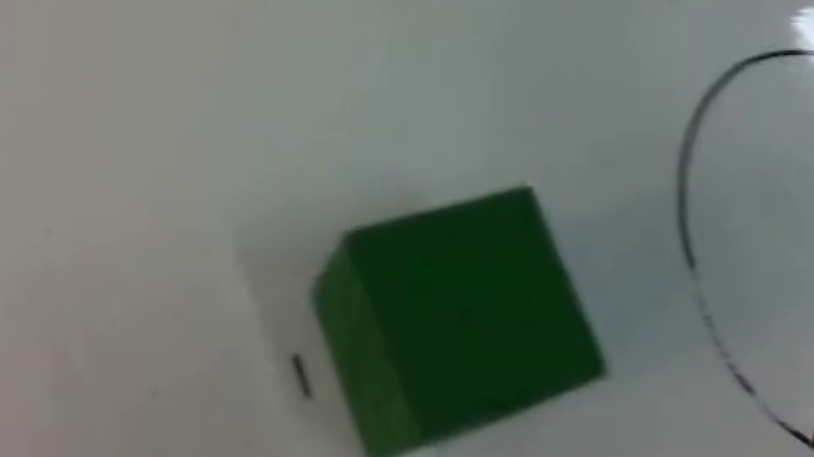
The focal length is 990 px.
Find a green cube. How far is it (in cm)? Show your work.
Pixel: (451, 321)
Opposite edges: (413, 215), (490, 421)
Apparent size = sqrt((490 - 413)^2 + (421 - 215)^2) = 220 px
Physical size ≈ 4.9 cm
Depth = focal length * physical size / apparent size = 990 * 4.9 / 220 = 22.1 cm
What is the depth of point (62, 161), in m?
0.260
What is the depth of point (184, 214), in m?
0.265
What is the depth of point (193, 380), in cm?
24.9
